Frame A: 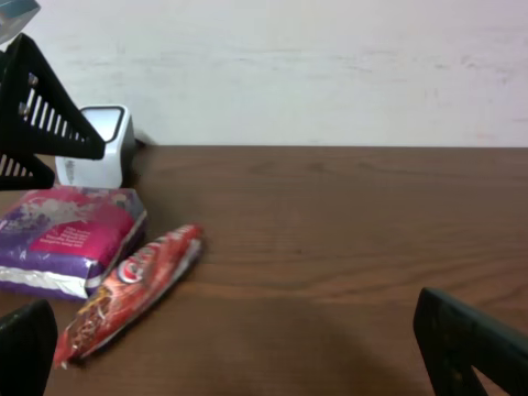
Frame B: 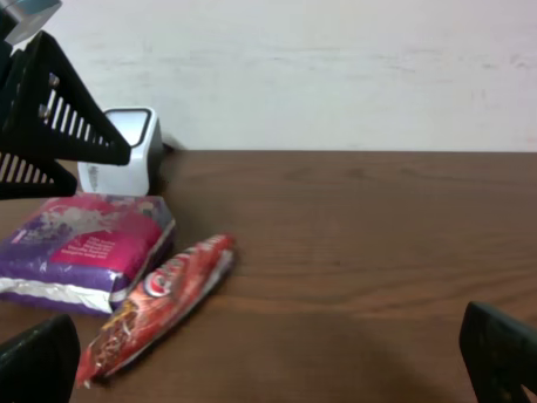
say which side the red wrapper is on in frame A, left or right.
left
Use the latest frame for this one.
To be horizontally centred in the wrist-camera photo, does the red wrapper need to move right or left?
right
